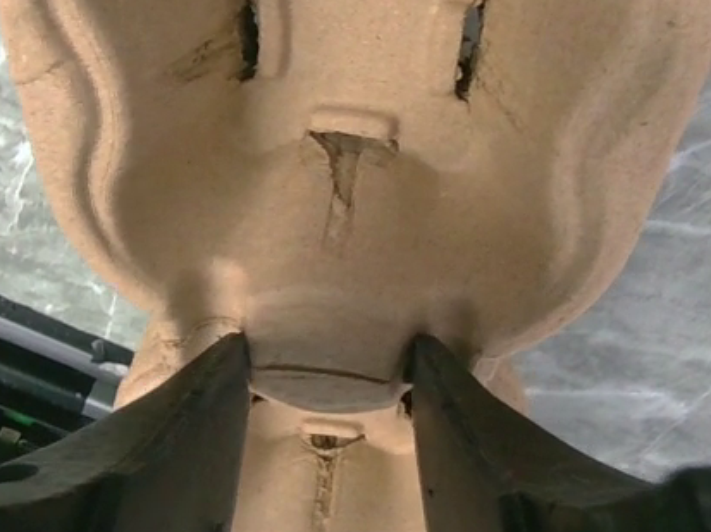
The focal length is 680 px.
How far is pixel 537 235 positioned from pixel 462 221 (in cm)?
2.1

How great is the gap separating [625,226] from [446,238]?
0.038 m

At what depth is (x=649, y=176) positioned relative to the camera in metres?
0.111

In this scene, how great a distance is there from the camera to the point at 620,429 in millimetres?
244

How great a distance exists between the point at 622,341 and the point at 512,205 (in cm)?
10.7

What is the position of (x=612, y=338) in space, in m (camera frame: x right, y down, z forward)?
(0.082, 0.023, 0.217)

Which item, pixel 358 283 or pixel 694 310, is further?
pixel 694 310

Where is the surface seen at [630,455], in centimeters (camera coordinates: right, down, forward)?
(10.3, 7.1, 25.2)

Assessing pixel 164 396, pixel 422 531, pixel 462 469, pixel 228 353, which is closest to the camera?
pixel 462 469

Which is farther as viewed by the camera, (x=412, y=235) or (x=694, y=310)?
(x=694, y=310)

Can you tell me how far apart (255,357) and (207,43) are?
64mm

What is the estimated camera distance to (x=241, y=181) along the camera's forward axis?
0.484ft

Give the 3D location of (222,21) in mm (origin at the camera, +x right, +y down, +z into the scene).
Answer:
(-27, -49, 135)

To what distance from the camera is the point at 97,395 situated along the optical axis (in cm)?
25.6

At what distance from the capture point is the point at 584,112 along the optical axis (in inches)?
4.19

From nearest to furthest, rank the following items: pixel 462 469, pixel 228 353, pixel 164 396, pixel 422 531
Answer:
pixel 462 469
pixel 164 396
pixel 228 353
pixel 422 531

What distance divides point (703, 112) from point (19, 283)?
21.2cm

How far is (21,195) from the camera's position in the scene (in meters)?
0.202

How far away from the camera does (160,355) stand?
146mm

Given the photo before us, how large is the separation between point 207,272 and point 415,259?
43 mm

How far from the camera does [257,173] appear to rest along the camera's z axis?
0.149 meters

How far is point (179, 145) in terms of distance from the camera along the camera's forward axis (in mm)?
134

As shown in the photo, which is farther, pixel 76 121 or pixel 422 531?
pixel 422 531
